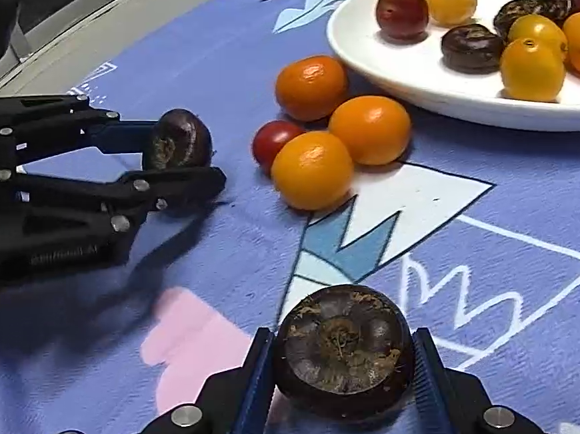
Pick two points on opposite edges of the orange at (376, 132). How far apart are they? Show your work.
True span ≈ 3.6 cm
Opposite edges: (351, 100), (397, 157)
Apparent span = √((397 - 351)² + (157 - 100)²) = 73 px
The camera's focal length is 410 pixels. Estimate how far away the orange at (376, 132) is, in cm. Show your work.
Depth = focal length × true span / apparent span = 410 × 3.6 / 73 = 20.2 cm
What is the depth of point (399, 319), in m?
0.11
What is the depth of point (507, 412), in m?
0.07
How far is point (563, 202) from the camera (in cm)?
16.6
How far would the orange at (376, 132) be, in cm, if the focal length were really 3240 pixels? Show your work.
Depth = focal length × true span / apparent span = 3240 × 3.6 / 73 = 159.8 cm
